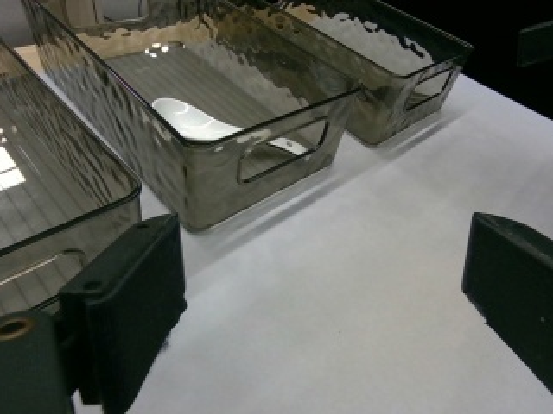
Input: How far is point column 367, row 19 from me, looking through this camera? Measure in meters. Reply in plain English.
Output: In this image, the depth of point column 367, row 19 is roughly 0.466 m.
Input: From where the camera stands, is point column 80, row 244 or point column 457, row 332 closer? Reply in plain English.
Output: Between point column 80, row 244 and point column 457, row 332, the one closer to the camera is point column 80, row 244.
Input: distance camera the white spoon at column 189, row 118
Measure in meters. Reply in plain English.
Output: The depth at the white spoon at column 189, row 118 is 0.317 m.
Input: How far off is point column 432, row 392 from whoever took this picture? Measure in meters. Reply in plain English.
Output: The camera sees point column 432, row 392 at a depth of 0.207 m.
Input: Which one is more distant from the lens: point column 401, row 269 or point column 517, row 107? Reply in plain English.
Output: As for point column 401, row 269 and point column 517, row 107, the farther away is point column 517, row 107.
Input: Need depth of point column 305, row 64 from the camera. Measure in meters. Reply in plain English.
Output: The distance between the lens and point column 305, row 64 is 0.316 m.
Input: Please give distance of point column 401, row 269 from the white spoon at column 189, row 118. Measure in meters. Reply in plain English.
Output: As the crow flies, point column 401, row 269 to the white spoon at column 189, row 118 is 0.208 m.
